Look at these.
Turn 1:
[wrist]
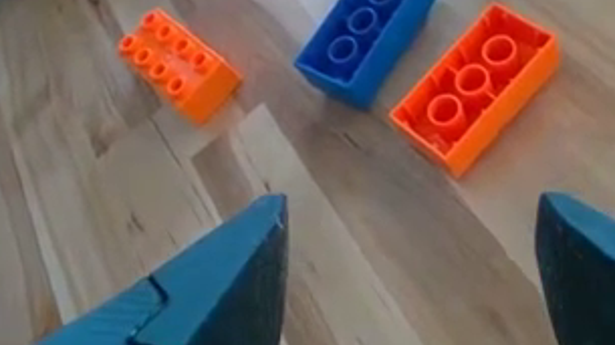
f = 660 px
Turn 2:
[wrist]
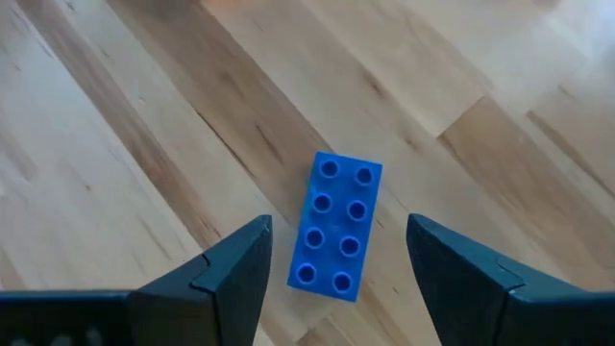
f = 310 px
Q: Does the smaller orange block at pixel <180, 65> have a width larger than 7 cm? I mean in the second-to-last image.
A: No.
